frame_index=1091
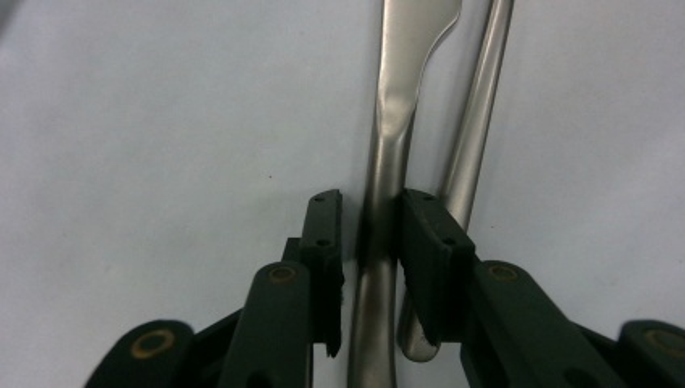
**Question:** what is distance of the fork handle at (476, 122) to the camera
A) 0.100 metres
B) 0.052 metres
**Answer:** A

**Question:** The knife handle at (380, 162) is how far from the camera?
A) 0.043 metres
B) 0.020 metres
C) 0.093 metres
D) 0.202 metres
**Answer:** C

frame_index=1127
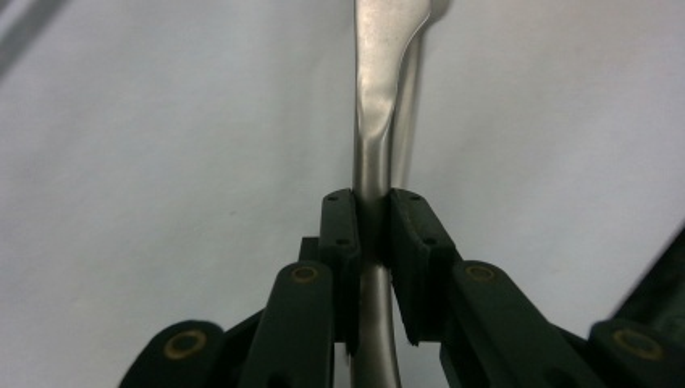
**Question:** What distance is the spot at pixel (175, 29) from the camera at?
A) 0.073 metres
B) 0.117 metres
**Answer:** B

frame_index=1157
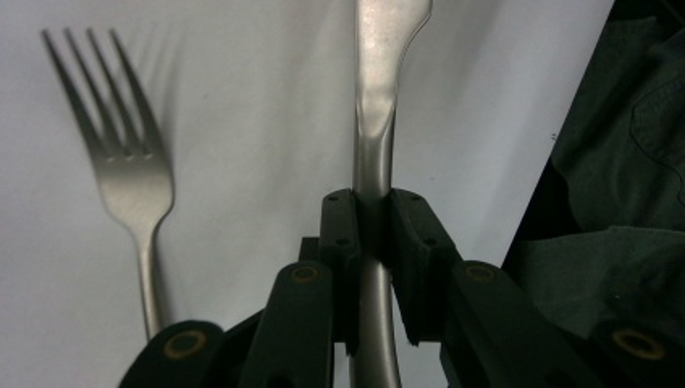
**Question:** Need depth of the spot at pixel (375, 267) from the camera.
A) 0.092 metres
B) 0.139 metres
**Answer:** A

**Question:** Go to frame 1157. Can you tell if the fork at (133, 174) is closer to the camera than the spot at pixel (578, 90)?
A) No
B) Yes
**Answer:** B

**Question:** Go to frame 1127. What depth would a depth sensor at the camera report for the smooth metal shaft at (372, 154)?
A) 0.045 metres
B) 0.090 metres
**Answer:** B

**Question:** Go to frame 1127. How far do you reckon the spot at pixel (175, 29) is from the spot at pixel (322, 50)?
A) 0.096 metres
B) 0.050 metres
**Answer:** B

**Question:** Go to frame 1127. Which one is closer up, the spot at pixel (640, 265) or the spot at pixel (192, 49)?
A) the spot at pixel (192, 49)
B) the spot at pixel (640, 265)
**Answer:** A

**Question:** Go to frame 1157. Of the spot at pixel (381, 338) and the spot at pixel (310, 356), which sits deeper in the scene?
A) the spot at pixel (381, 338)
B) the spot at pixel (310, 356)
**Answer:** A

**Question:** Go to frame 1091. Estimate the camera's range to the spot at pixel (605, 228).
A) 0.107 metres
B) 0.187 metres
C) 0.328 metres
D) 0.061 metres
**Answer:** A

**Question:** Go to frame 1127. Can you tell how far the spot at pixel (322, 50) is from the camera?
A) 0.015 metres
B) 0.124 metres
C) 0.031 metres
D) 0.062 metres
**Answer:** B

